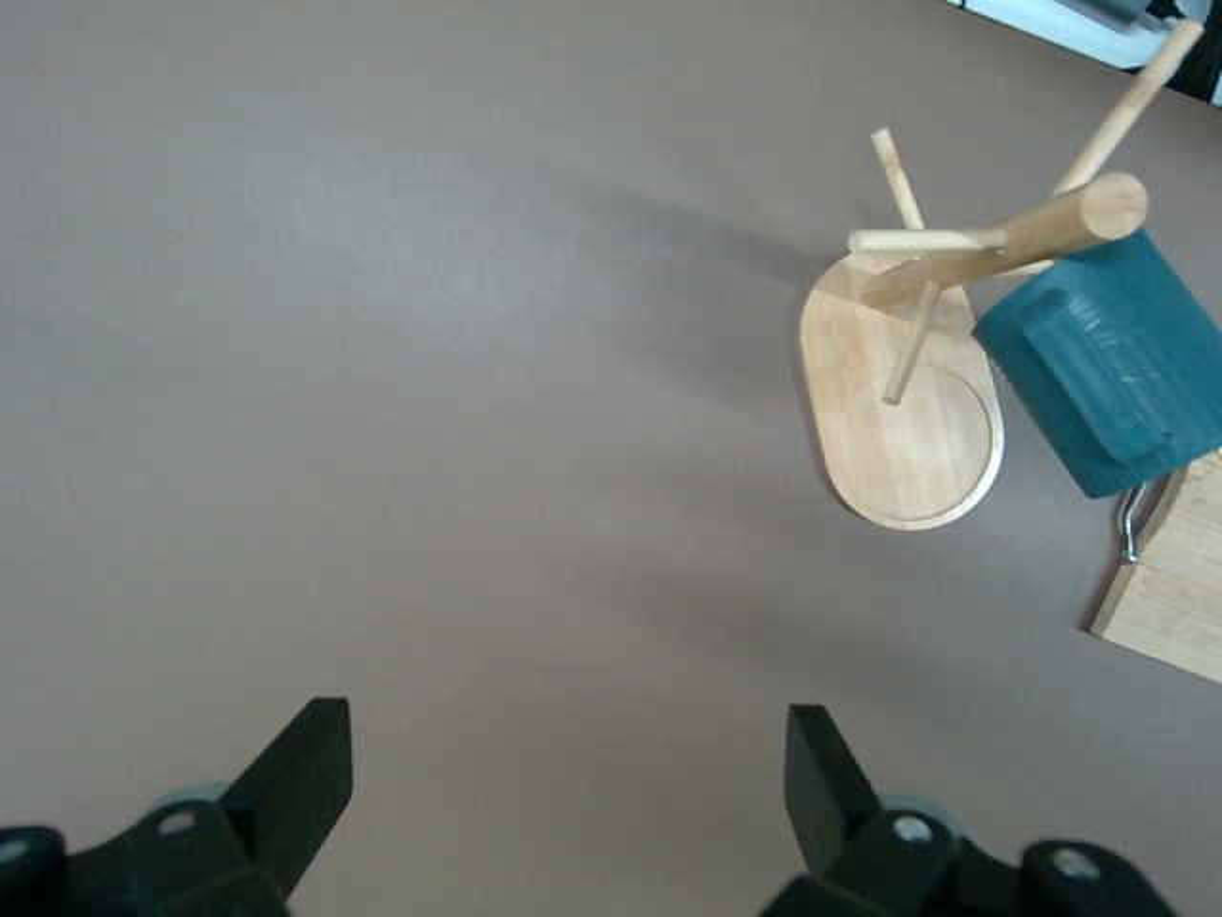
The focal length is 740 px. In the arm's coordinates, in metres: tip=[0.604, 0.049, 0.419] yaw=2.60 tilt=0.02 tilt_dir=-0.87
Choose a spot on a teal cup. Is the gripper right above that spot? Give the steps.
Teal cup: at (1104, 344)
Going straight down, the gripper lands at: (616, 502)
Offset right in the image ≈ 0.210 m
Offset up in the image ≈ 0.096 m
Image right, in the arm's axes = (cos(yaw), sin(yaw)) = (cos(2.60), sin(2.60)) = (-0.857, 0.516)
Image up, in the arm's axes = (-sin(yaw), cos(yaw)) = (-0.516, -0.857)
Move = offset right × image right + offset up × image up = 0.210 × (-0.857, 0.516) + 0.096 × (-0.516, -0.857) = (-0.230, 0.026) m
New position = tip + move = (0.604, 0.049) + (-0.230, 0.026) = (0.374, 0.075) m
Distance to move = √((-0.230)² + 0.026²) = 0.231 m
Lined up (within 0.02 m)? 0.231 ≥ 0.02, so no
